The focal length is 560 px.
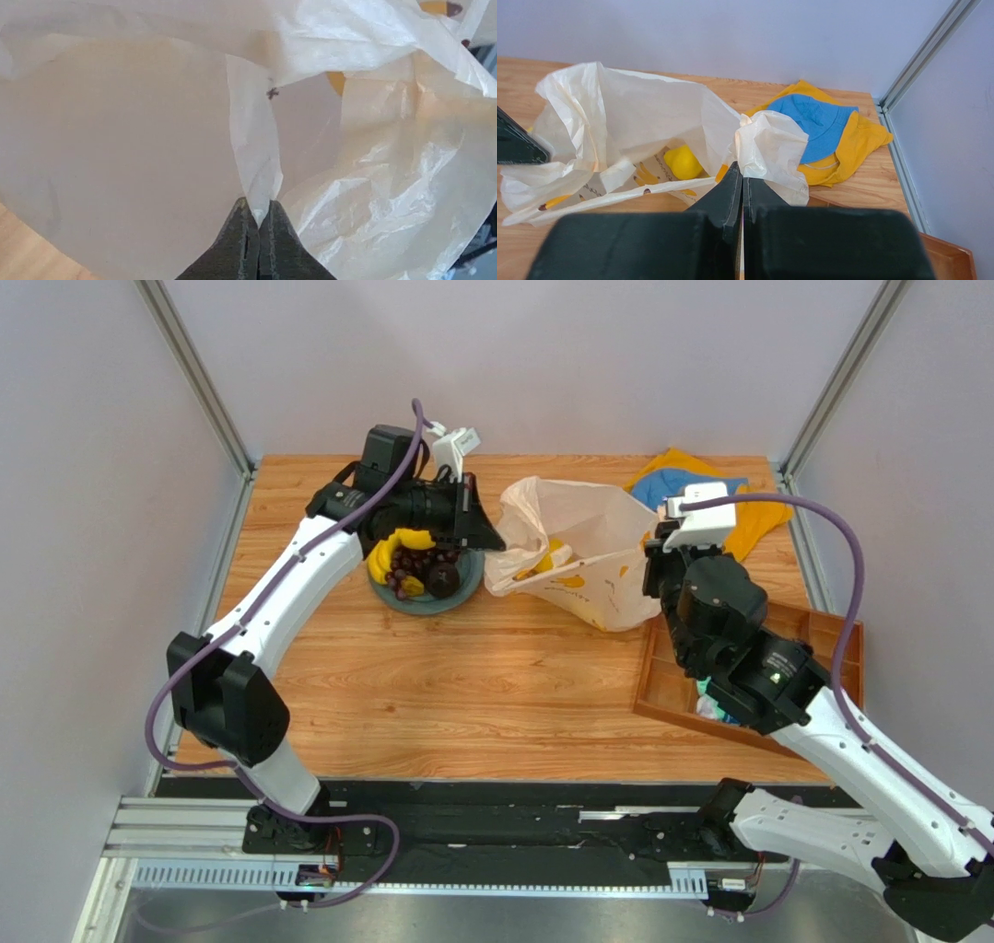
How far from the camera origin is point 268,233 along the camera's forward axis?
113 mm

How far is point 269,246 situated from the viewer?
0.106m

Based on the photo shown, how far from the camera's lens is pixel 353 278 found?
0.558 feet

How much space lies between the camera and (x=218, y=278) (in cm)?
8.9

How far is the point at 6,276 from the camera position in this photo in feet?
1.176

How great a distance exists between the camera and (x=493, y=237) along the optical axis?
56.1cm

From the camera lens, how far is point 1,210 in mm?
357

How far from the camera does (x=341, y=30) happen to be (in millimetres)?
135
